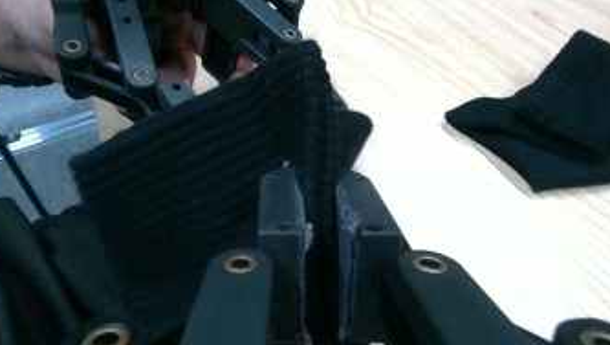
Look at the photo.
the point at column 105, row 41 → the folded sock at pixel column 581, row 122 length ... 24.1 cm.
the point at column 33, row 305 → the point at column 581, row 123 length ... 32.2 cm.
the point at column 30, row 316 → the point at column 504, row 244 length ... 25.7 cm.
the point at column 501, row 68 → the point at column 32, row 155 length ... 120.4 cm.
camera proximity the point at column 30, row 316 vs the point at column 32, row 155 ... The point at column 30, row 316.
farther of the point at column 501, row 68 and the folded sock at pixel column 581, row 122 ... The point at column 501, row 68.
the point at column 504, row 244 distance from viewpoint ... 20.9 cm.
distance camera to the point at column 33, row 305 ... 21.2 cm.
